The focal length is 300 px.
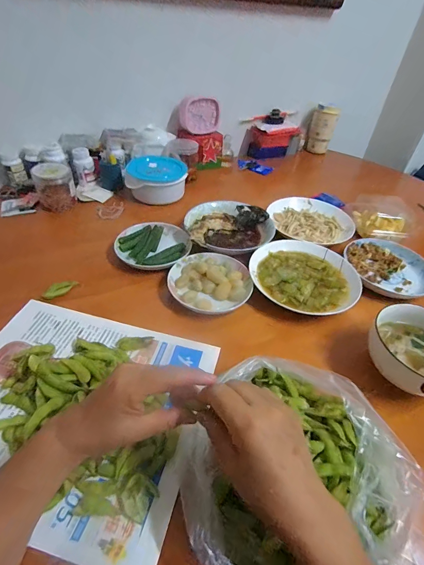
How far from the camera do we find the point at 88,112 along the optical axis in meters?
0.92

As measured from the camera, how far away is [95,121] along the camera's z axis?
3.130 ft

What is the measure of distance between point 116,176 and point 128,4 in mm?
441

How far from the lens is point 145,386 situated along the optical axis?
0.28 meters

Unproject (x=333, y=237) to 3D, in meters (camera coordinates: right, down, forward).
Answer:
(0.284, -0.104, 0.702)

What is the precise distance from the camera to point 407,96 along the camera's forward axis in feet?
3.97

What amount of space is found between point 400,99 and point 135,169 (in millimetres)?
1169

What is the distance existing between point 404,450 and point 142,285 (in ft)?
1.50

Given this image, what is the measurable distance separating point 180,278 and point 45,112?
65.8 cm

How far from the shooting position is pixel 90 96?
2.929 ft

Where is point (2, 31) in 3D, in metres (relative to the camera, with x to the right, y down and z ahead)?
(-0.428, -0.513, 0.617)

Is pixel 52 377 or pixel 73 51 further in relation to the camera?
pixel 73 51

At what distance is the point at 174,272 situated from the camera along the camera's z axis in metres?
0.57

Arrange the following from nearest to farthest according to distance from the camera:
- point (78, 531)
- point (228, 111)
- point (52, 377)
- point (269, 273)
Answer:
point (78, 531), point (52, 377), point (269, 273), point (228, 111)

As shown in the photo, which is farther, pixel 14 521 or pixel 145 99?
pixel 145 99

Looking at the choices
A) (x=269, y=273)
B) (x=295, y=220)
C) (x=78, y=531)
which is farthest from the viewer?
(x=295, y=220)

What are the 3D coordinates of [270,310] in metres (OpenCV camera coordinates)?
(0.103, 0.050, 0.536)

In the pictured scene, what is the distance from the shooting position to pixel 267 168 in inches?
40.04

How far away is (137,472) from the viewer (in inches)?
13.28

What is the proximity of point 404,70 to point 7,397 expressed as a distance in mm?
1661

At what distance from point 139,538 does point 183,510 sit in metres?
0.05

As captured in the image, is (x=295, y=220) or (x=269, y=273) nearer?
(x=269, y=273)

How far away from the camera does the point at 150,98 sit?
1003mm
